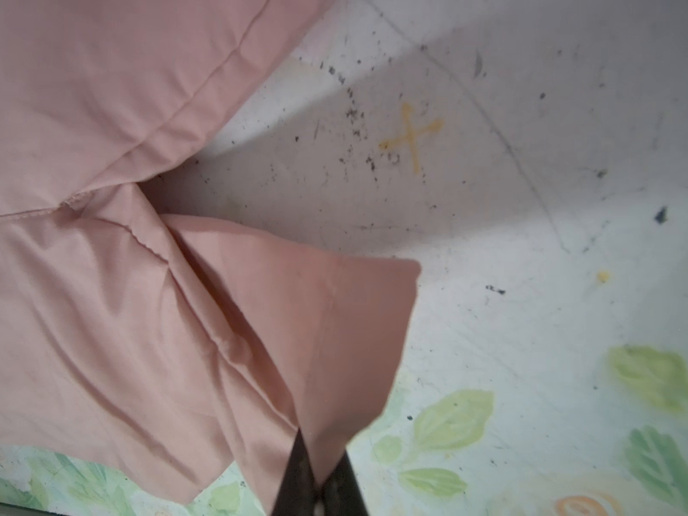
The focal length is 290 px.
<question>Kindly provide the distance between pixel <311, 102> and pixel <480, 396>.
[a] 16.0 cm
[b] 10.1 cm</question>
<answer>[a]</answer>
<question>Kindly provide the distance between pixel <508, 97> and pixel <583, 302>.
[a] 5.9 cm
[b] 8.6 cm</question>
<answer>[b]</answer>
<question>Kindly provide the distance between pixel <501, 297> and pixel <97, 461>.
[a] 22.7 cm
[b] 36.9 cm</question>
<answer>[b]</answer>
